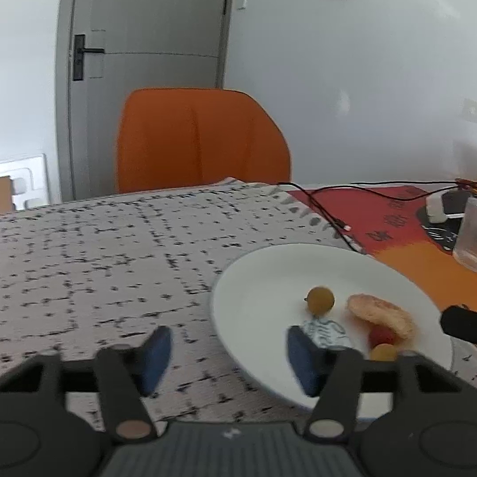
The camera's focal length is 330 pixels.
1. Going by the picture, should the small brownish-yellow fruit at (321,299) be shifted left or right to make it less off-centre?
left
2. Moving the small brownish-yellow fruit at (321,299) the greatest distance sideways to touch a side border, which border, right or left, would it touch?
left
